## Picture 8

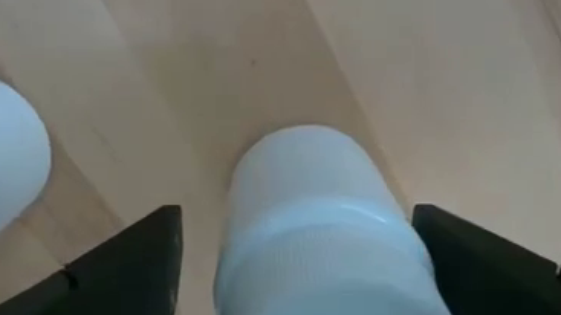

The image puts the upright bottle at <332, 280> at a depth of 66 mm.
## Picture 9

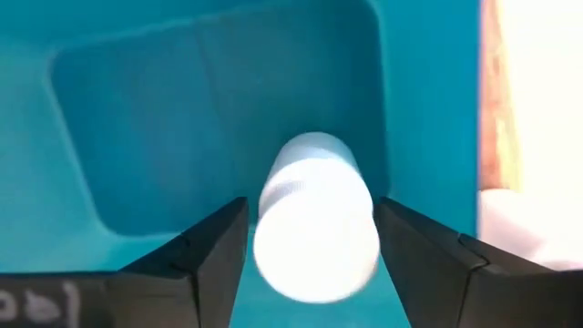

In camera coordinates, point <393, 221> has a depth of 90 mm.
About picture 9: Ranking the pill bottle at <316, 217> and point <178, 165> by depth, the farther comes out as point <178, 165>.
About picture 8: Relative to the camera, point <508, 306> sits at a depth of 76 mm.
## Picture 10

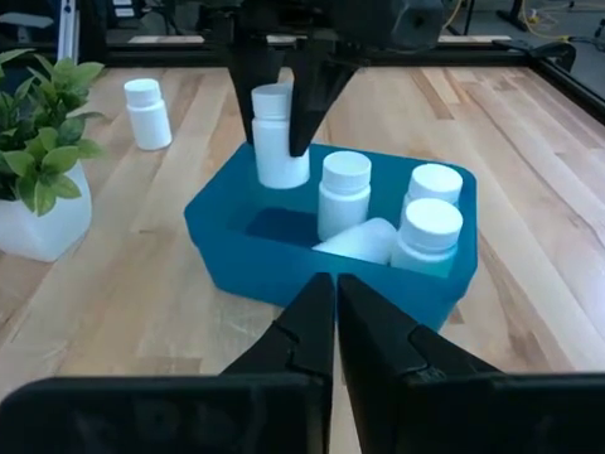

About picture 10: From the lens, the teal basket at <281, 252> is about 237 mm away.
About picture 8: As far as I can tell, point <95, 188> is 137 mm from the camera.
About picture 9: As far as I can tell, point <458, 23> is 130 mm from the camera.
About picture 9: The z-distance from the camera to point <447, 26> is 131 mm.
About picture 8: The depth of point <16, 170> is 112 mm.
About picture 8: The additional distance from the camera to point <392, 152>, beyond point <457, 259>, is 48 mm.
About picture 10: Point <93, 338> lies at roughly 274 mm from the camera.
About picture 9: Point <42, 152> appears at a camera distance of 165 mm.
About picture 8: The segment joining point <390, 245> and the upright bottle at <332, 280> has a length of 14 mm.
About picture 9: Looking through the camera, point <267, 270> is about 85 mm away.
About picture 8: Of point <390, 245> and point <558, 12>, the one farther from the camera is point <558, 12>.
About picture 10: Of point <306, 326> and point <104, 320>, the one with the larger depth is point <104, 320>.
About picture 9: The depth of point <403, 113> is 143 mm.
